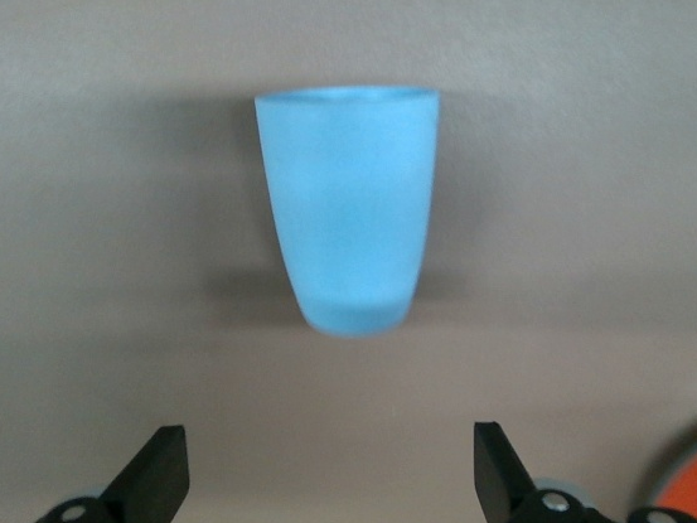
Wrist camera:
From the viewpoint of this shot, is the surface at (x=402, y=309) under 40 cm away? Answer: Yep.
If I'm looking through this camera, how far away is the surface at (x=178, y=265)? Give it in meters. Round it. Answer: 0.28 m.
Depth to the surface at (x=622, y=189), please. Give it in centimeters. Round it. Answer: 25 cm.
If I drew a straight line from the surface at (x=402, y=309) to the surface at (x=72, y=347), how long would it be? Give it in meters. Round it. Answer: 0.21 m.
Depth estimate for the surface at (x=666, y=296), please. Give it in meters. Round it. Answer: 0.26 m.
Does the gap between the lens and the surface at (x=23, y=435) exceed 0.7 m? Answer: Nope.
